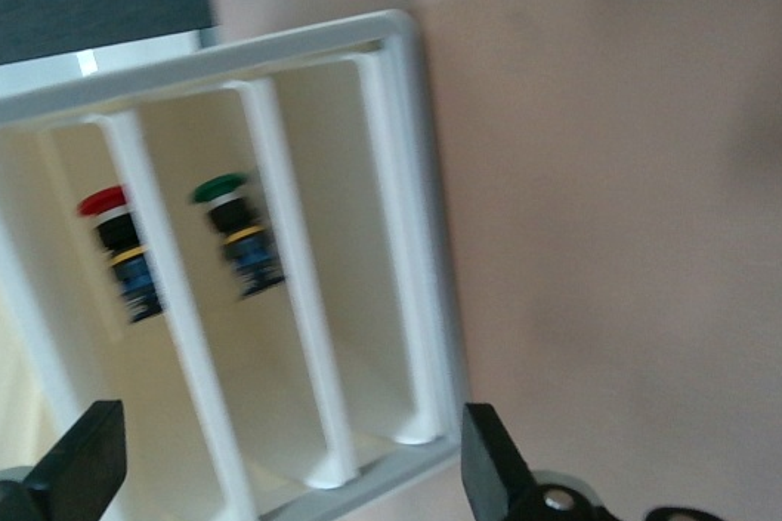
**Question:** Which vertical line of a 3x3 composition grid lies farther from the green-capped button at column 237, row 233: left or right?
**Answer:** right

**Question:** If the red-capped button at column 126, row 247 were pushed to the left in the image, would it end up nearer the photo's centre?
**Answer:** no

